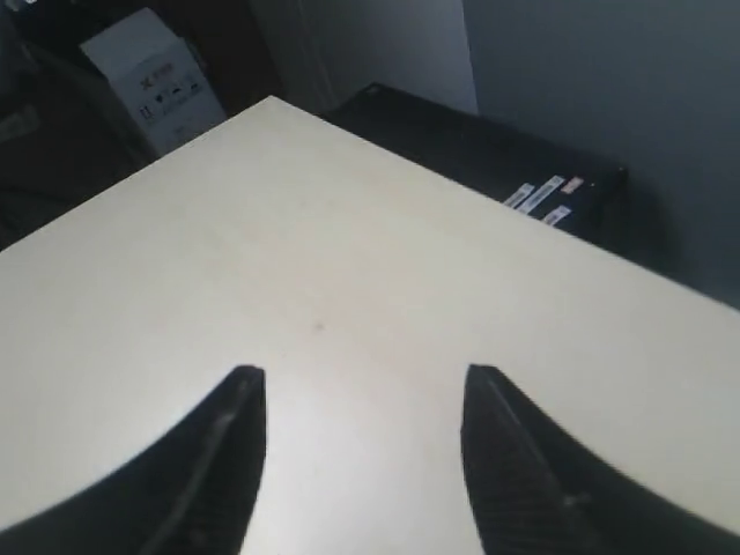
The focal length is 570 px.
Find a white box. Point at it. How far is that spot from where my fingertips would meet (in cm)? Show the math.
Where the fingertips would meet: at (365, 405), depth: about 12.0 cm
White box: at (147, 64), depth: about 135.6 cm
Ahead = object depth - fingertip depth = 135.6 - 12.0 = 123.6 cm
Right of the fingertips: about -52.1 cm
Down from the fingertips: about -47.9 cm
Distance = sqrt(ahead^2 + right^2 + down^2) = sqrt(123.6^2 + (-52.1)^2 + (-47.9)^2) = 142.4 cm
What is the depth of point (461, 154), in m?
0.93
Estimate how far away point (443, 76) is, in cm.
102.2
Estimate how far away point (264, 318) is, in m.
0.48
